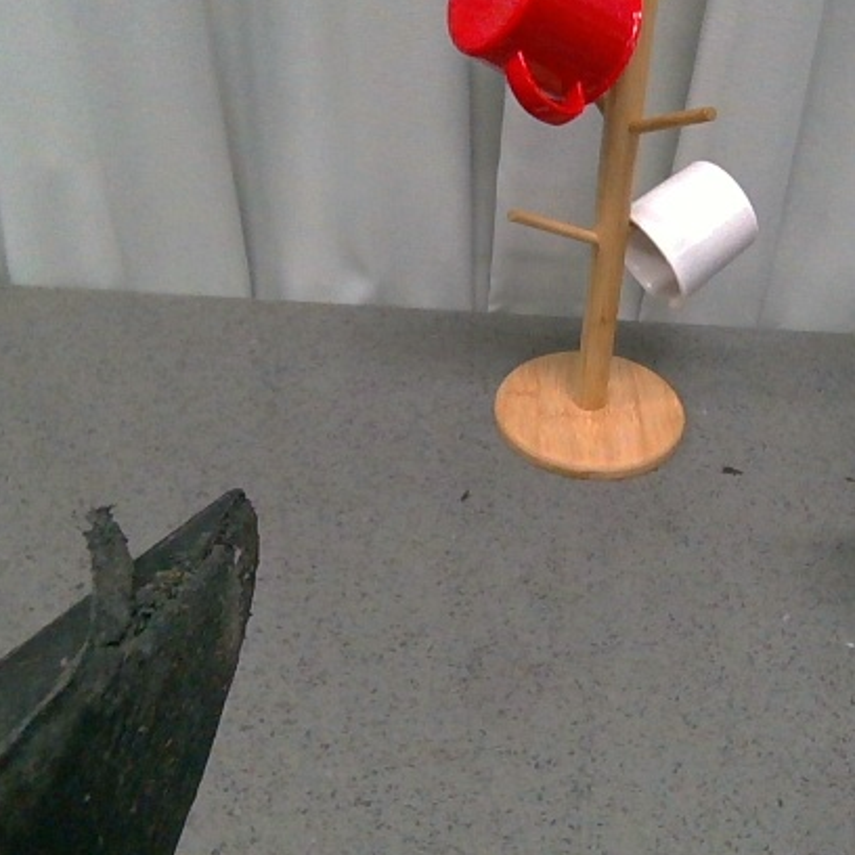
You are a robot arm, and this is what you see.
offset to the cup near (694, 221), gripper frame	0.09 meters right, 0.11 meters down, 0.40 meters forward
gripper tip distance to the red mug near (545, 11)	0.33 meters
